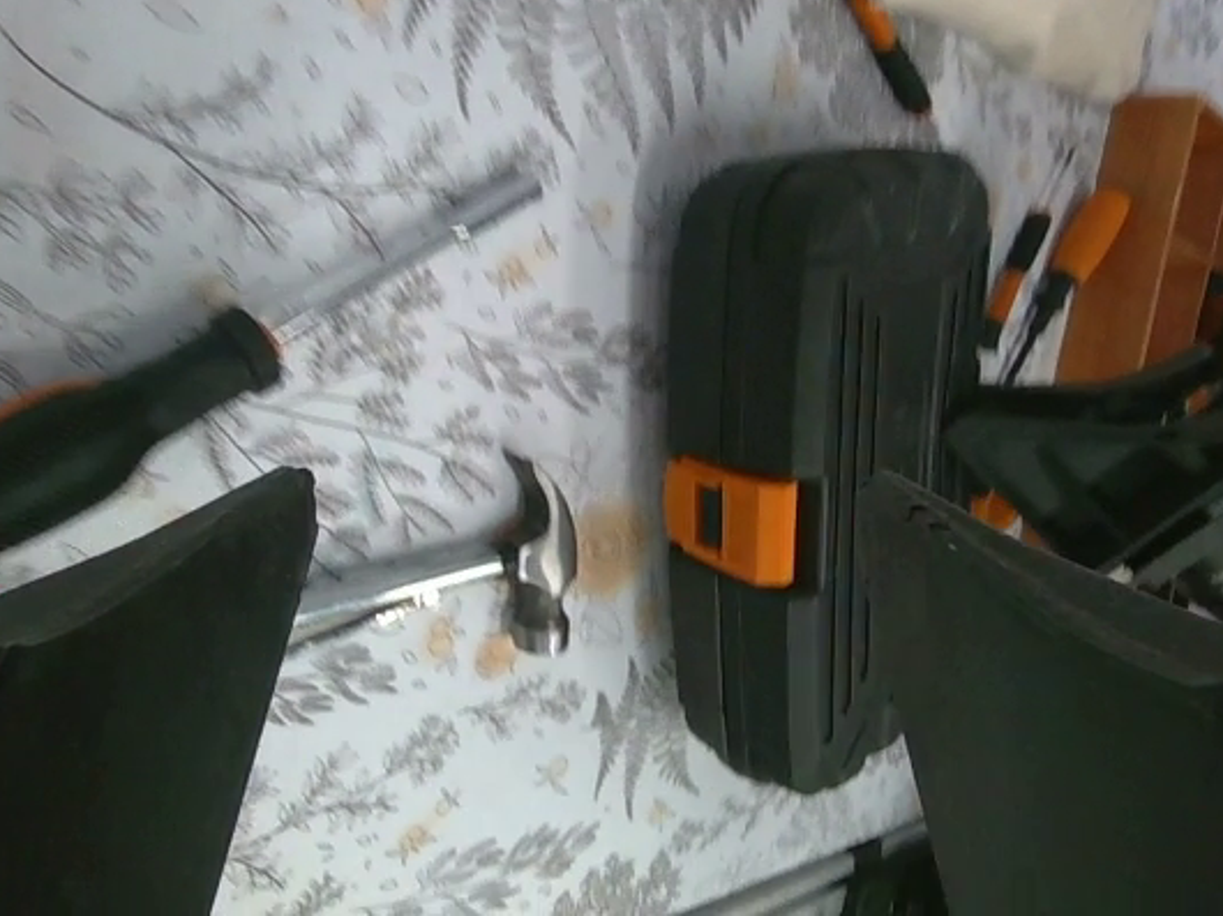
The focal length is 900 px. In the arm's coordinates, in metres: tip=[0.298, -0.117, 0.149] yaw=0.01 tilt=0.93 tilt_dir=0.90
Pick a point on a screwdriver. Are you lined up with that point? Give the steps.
Screwdriver: at (47, 455)
Going straight down, the gripper lands at: (294, 374)
Error right in the picture ≈ -0.060 m
Error up in the picture ≈ -0.009 m
Picture right, in the arm's axes = (cos(yaw), sin(yaw)) = (cos(0.01), sin(0.01)) = (1.000, 0.010)
Picture up, in the arm's axes = (-sin(yaw), cos(yaw)) = (-0.010, 1.000)
Move = error right * picture right + error up * picture up = -0.060 * (1.000, 0.010) + (-0.009) * (-0.010, 1.000) = (-0.060, -0.010) m
New position = tip + move = (0.298, -0.117) + (-0.060, -0.010) = (0.238, -0.127) m
Distance to move = sqrt((-0.060)^2 + (-0.010)^2) = 0.061 m
Lined up (within 0.02 m)? 0.061 >= 0.02, so no
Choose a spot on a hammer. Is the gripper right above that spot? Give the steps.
Hammer: at (534, 547)
Going straight down, the gripper lands at: (294, 374)
Error right in the picture ≈ 0.080 m
Error up in the picture ≈ -0.071 m
Picture right, in the arm's axes = (cos(yaw), sin(yaw)) = (cos(0.01), sin(0.01)) = (1.000, 0.010)
Picture up, in the arm's axes = (-sin(yaw), cos(yaw)) = (-0.010, 1.000)
Move = error right * picture right + error up * picture up = 0.080 * (1.000, 0.010) + (-0.071) * (-0.010, 1.000) = (0.081, -0.070) m
New position = tip + move = (0.298, -0.117) + (0.081, -0.070) = (0.379, -0.187) m
Distance to move = sqrt(0.081^2 + (-0.070)^2) = 0.107 m
Lined up (within 0.02 m)? 0.107 >= 0.02, so no
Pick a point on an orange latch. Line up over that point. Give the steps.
Orange latch: at (732, 522)
Going straight down, the gripper lands at: (294, 374)
Error right in the picture ≈ 0.136 m
Error up in the picture ≈ -0.064 m
Picture right, in the arm's axes = (cos(yaw), sin(yaw)) = (cos(0.01), sin(0.01)) = (1.000, 0.010)
Picture up, in the arm's axes = (-sin(yaw), cos(yaw)) = (-0.010, 1.000)
Move = error right * picture right + error up * picture up = 0.136 * (1.000, 0.010) + (-0.064) * (-0.010, 1.000) = (0.137, -0.063) m
New position = tip + move = (0.298, -0.117) + (0.137, -0.063) = (0.435, -0.180) m
Distance to move = sqrt(0.137^2 + (-0.063)^2) = 0.151 m
Lined up already (within 0.02 m)? 0.151 >= 0.02, so no
